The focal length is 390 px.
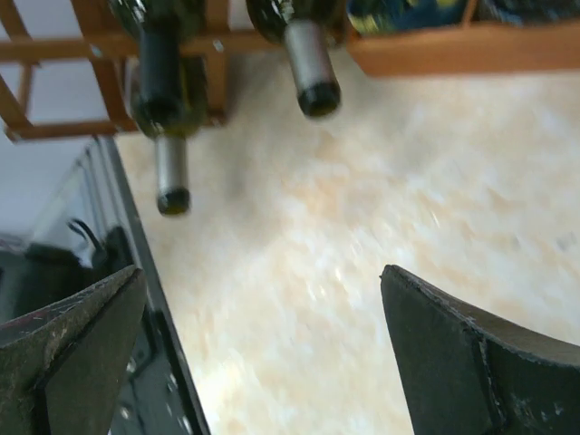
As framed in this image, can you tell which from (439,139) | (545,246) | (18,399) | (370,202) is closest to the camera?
(18,399)

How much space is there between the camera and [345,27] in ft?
1.008

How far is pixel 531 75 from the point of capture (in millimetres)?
267

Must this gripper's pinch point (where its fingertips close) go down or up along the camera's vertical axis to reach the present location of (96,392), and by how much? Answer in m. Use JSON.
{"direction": "down", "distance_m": 0.026}

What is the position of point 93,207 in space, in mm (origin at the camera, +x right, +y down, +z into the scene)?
(-300, -16, 585)

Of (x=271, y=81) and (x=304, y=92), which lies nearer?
(x=304, y=92)

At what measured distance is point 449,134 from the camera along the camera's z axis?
290 millimetres

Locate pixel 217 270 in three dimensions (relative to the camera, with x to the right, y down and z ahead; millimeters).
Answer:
(-74, 54, 395)

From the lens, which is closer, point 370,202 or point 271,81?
point 370,202

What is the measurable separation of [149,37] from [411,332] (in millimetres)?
252

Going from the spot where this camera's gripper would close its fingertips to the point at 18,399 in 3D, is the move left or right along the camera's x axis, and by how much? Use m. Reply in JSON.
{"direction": "left", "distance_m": 0.041}

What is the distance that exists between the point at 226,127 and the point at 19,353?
0.398m

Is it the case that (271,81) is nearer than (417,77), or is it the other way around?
(417,77)

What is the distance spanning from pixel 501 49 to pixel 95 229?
1.760 ft

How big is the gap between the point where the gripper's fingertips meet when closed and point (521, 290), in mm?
175

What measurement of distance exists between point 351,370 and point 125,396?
27.5cm

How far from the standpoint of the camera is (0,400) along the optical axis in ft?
0.216

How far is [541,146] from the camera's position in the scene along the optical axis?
0.252 m

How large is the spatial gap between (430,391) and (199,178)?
1.267 feet

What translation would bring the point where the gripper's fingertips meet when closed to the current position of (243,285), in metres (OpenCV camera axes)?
(-0.034, 0.042, 0.221)

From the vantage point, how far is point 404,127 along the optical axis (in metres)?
0.313

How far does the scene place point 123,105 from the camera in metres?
0.399

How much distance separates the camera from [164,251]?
45.6 centimetres

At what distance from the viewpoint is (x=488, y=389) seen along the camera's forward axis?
0.079 m

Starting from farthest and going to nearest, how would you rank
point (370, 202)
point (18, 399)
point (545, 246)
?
point (370, 202) > point (545, 246) > point (18, 399)

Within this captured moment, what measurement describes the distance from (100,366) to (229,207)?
12.13 inches

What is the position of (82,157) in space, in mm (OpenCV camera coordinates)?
(-358, -104, 656)
